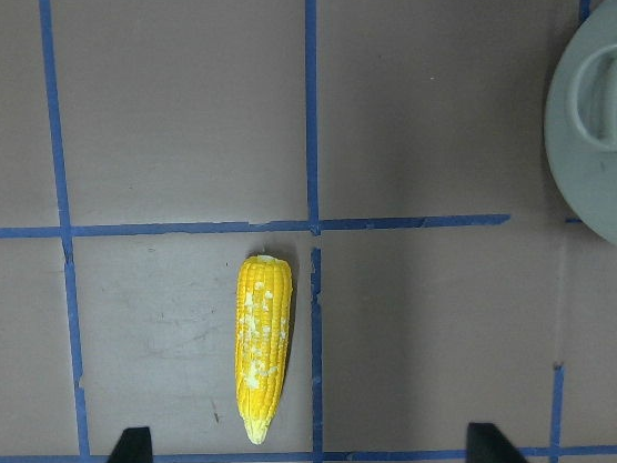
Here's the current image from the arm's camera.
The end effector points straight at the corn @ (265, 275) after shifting 0.5 inches to the left and 0.3 inches up.
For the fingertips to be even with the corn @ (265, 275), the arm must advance 11.5 inches.
